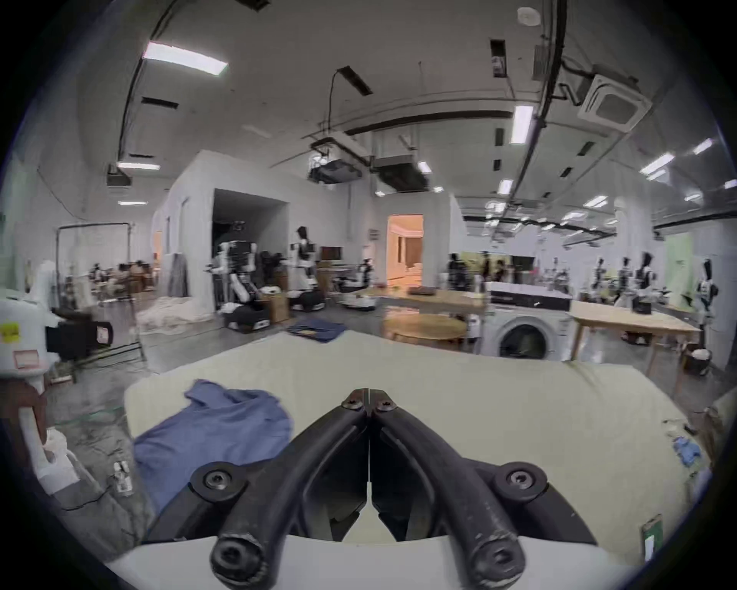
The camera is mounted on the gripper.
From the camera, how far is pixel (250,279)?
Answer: It's about 118.5 inches away.
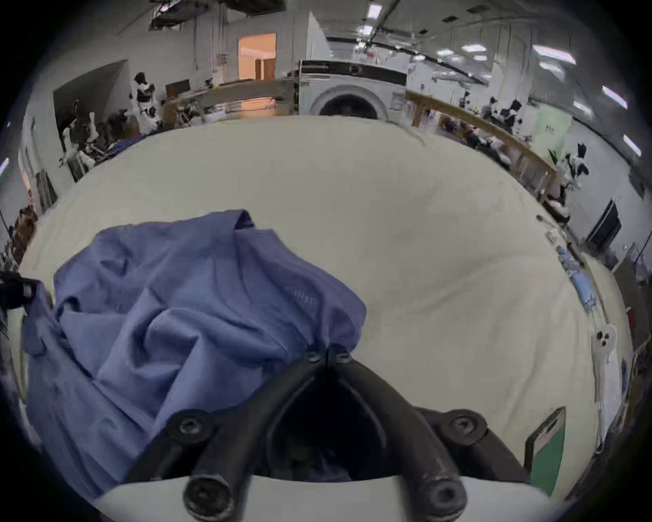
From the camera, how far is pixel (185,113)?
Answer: It's about 92.7 inches away.
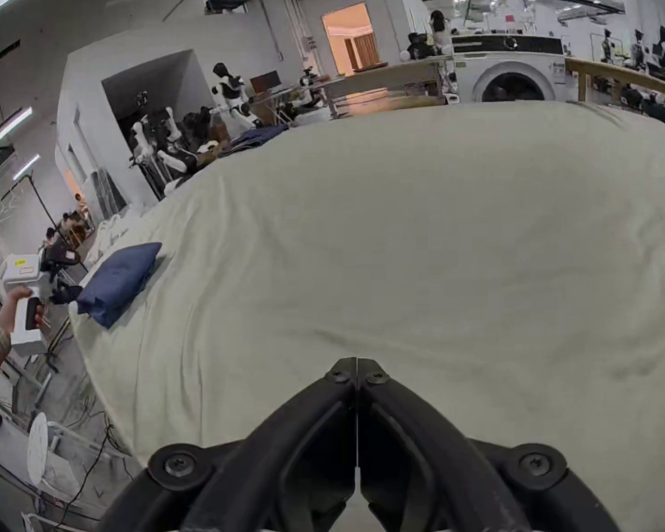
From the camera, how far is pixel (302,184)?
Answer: It's about 18.7 inches away.
